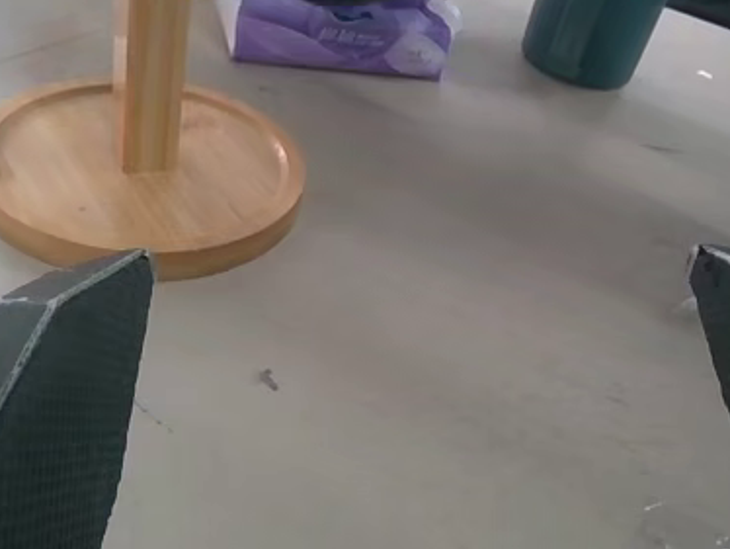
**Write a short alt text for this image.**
Gripper fingers open over a pale table with a wooden stand, a purple package and a teal container.

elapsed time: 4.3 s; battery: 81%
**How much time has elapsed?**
4.3 s have elapsed.

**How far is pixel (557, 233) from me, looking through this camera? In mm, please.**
About 321mm.

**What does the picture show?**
It shows a pale, scuffed tabletop seen between two dark gripper fingers, with a round wooden stand, a purple package and a dark teal container on it.

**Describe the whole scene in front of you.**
Your two dark gripper fingers are at the left and right edges, held apart above a light, marked tabletop. A round wooden base with an upright post stands at the upper left, a purple package lies near the top, and a dark teal container is at the upper right. The middle of the table is mostly empty apart from scuffs and a small grey mark.

